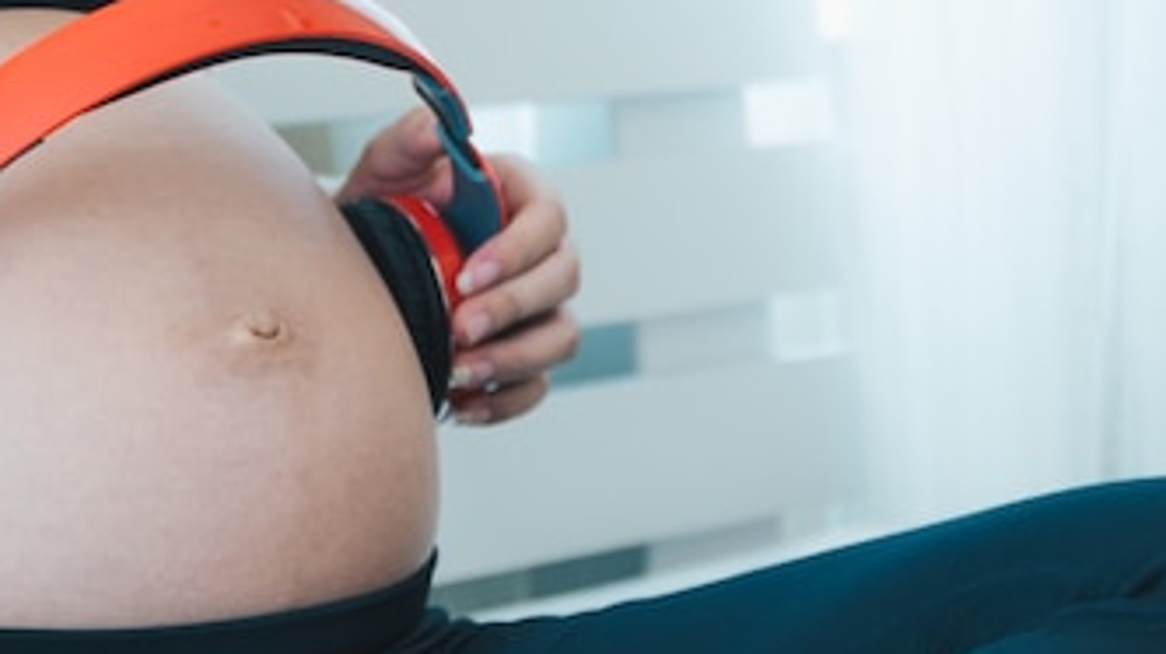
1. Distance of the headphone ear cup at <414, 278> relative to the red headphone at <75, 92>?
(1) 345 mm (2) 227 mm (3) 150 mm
2
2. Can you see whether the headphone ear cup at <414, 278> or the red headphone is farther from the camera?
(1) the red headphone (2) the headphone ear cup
2
